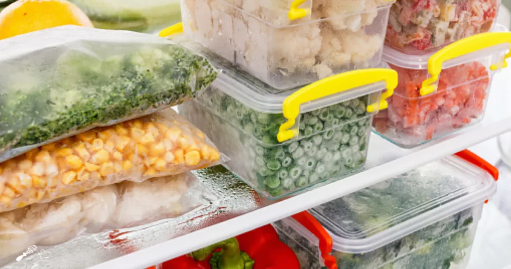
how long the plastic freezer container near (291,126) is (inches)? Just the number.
5.8

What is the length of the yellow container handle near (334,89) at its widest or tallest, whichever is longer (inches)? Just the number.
3.4

